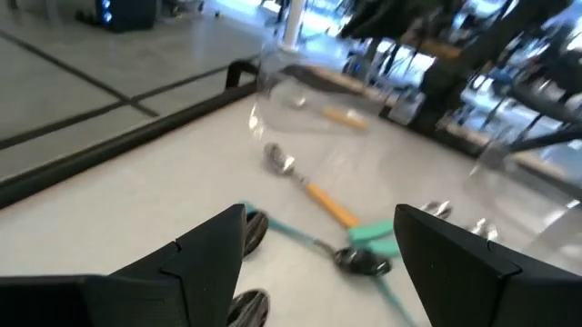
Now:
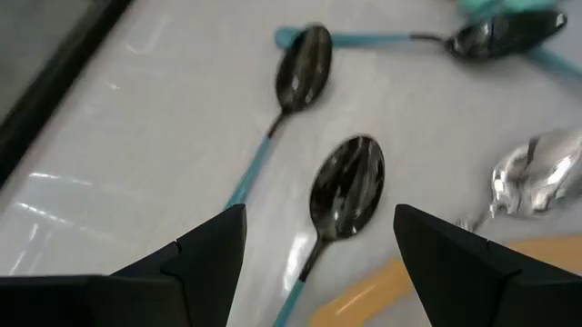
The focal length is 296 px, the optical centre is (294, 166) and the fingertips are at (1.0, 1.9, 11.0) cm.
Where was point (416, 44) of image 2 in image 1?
[316, 247]
